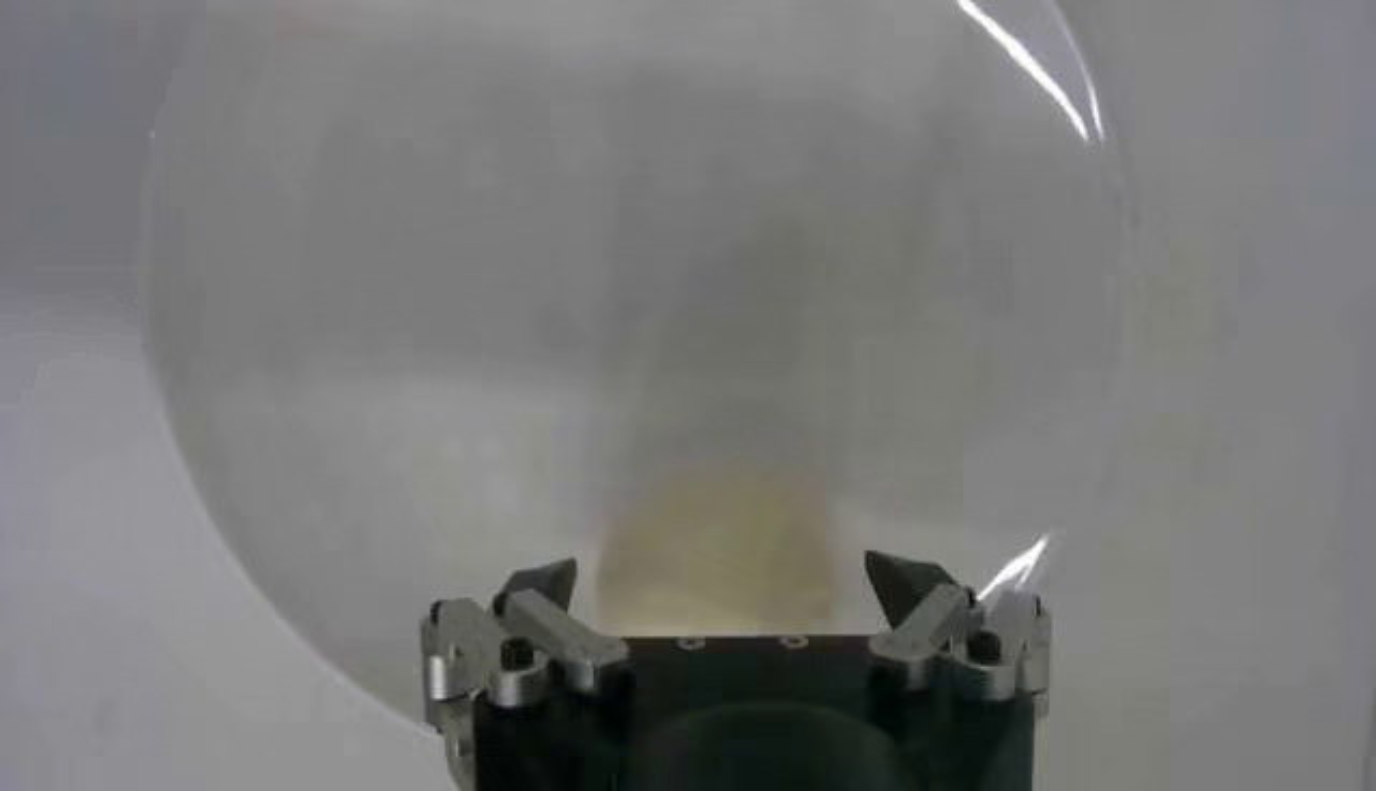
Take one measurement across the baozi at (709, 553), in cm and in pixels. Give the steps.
True span ≈ 8.2 cm
Edges: (601, 558), (829, 549)
Span in pixels = √((829 - 601)² + (558 - 549)²) = 228 px
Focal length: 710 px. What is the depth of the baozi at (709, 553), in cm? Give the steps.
Depth = focal length × true span / span in pixels = 710 × 8.2 / 228 = 25.5 cm
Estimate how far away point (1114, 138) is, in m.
0.264
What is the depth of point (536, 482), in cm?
24.0
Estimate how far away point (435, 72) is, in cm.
21.7
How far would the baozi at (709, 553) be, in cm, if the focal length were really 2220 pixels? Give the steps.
Depth = focal length × true span / span in pixels = 2220 × 8.2 / 228 = 79.8 cm
